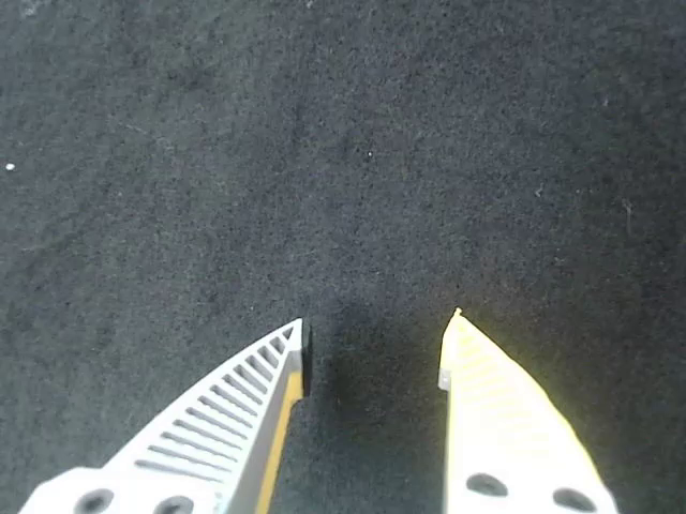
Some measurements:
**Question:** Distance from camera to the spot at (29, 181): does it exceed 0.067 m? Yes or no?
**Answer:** Yes

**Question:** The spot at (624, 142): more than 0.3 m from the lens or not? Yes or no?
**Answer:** No

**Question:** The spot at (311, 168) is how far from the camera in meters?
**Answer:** 0.140 m

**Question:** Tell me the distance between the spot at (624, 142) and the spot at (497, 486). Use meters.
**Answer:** 0.107 m

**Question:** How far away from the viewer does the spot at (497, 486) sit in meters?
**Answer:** 0.071 m

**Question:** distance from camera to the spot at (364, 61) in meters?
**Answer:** 0.142 m

